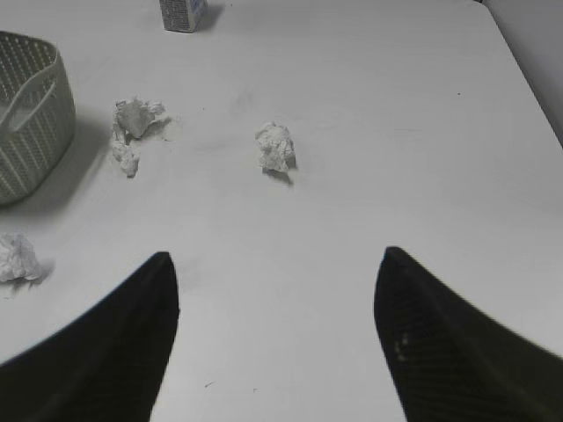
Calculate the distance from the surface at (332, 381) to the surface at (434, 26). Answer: 18.3 inches.
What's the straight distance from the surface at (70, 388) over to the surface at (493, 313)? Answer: 12.9 inches.
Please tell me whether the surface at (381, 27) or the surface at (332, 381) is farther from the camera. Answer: The surface at (381, 27).
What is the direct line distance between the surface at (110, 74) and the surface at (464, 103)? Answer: 15.9 inches.
